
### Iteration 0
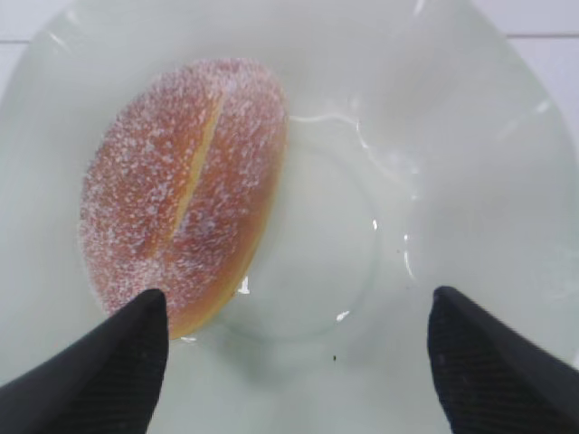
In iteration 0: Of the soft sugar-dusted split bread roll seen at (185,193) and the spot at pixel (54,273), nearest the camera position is the soft sugar-dusted split bread roll seen at (185,193).

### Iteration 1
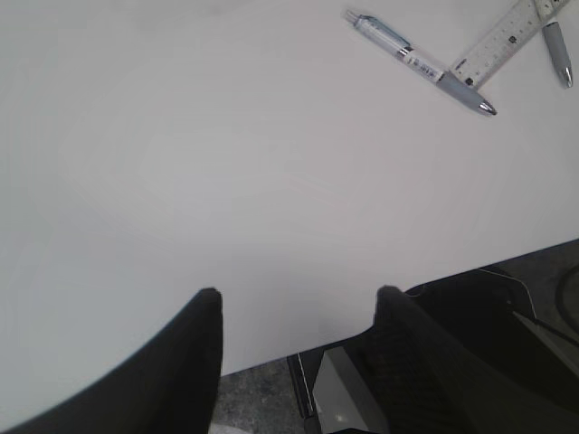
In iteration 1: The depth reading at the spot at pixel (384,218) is 36 cm.
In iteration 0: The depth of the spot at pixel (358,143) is 22 cm.
